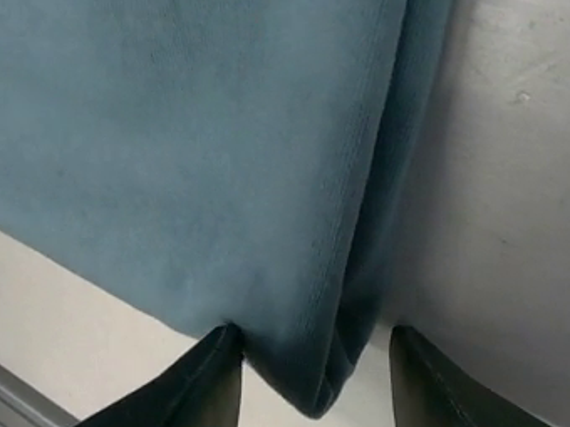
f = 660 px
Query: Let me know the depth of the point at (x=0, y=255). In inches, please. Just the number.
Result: 9.8
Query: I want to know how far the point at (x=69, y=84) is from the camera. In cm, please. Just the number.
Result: 15.9
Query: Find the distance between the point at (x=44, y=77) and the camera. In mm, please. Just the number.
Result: 163
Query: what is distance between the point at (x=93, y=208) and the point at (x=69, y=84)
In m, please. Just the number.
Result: 0.033
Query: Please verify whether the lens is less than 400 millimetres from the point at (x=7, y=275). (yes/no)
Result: yes
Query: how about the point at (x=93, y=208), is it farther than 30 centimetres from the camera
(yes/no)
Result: no
